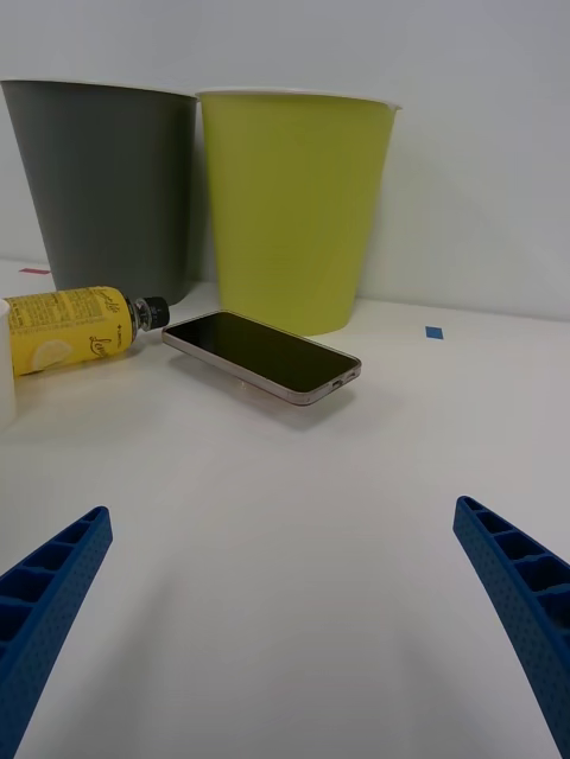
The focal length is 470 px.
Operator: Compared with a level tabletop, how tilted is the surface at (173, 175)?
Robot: 83°
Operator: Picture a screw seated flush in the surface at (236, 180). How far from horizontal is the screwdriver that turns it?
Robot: 7°
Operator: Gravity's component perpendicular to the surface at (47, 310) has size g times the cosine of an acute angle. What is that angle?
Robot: 32°
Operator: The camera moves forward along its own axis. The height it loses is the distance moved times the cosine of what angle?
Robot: 63°
